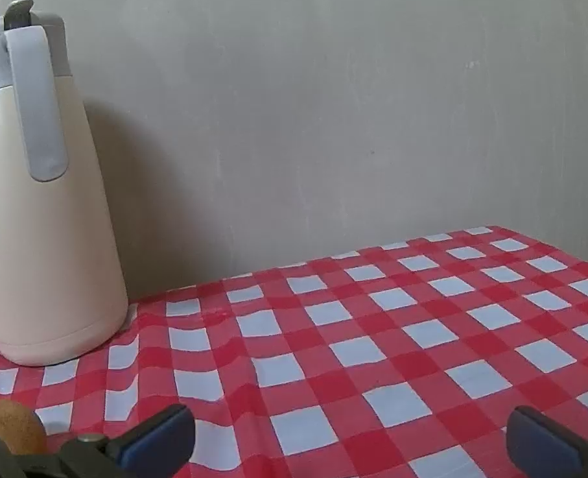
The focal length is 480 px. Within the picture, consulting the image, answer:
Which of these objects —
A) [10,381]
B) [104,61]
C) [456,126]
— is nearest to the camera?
[10,381]

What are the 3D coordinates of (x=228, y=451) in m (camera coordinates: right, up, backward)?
(-0.035, -0.105, -0.225)

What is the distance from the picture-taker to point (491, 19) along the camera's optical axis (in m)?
0.499

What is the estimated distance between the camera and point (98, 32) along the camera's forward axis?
395mm

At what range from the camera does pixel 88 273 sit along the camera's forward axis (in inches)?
13.15

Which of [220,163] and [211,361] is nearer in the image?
[211,361]

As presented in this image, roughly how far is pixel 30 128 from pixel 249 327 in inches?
8.20

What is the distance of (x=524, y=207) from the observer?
0.580 m

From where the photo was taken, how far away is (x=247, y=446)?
22.7 centimetres

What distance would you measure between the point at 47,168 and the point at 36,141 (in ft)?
0.059

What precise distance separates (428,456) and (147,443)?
0.156 metres

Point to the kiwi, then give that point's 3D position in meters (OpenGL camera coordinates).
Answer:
[5,427], at (-0.150, -0.089, -0.200)

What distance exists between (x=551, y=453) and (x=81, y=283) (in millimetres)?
322

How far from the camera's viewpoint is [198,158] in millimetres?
454

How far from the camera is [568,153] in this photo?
0.582 m

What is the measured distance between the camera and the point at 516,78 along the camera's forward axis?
52.8 centimetres

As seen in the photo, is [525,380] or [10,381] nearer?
[525,380]

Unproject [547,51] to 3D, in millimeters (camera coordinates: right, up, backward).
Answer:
(317, 254, -530)
